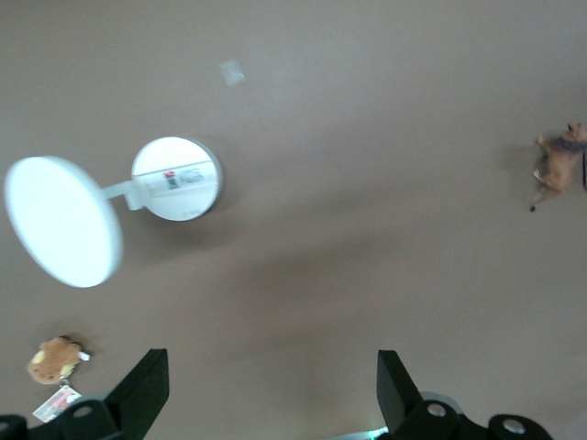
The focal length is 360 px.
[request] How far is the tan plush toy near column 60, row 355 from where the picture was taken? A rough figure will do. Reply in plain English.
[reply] About 57 centimetres.
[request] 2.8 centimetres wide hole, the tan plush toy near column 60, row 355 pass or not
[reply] nope
